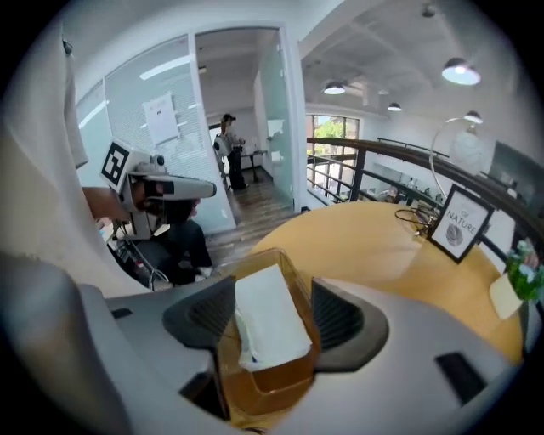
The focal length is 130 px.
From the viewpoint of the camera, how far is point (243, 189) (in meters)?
2.63

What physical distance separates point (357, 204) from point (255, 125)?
3.47m

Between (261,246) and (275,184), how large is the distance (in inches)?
83.88

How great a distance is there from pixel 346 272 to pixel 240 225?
1547 millimetres

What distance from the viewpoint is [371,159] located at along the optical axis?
467.2 centimetres

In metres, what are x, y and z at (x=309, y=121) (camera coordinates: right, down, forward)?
(1.327, -3.345, 3.799)

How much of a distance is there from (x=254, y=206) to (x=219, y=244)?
855 mm

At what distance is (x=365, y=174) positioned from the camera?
84.7cm

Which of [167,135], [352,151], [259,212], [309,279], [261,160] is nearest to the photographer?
[309,279]

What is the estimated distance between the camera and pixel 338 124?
13.360 ft

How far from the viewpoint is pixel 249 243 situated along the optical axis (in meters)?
1.42

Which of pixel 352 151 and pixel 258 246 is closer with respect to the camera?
pixel 258 246

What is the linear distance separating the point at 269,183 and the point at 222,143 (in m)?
1.26

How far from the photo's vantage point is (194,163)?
44.73 inches

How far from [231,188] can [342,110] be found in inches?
186.40

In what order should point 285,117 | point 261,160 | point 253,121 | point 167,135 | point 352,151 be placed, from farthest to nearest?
point 352,151 > point 261,160 > point 253,121 > point 285,117 > point 167,135

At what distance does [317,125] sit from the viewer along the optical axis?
12.931ft

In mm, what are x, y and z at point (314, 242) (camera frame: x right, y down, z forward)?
(121, 74, 347)

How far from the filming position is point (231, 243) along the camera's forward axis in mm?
1443

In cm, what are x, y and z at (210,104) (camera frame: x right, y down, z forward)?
(-150.2, -274.0, 235.0)

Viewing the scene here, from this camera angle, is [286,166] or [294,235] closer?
[294,235]

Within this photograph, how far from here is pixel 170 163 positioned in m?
1.06
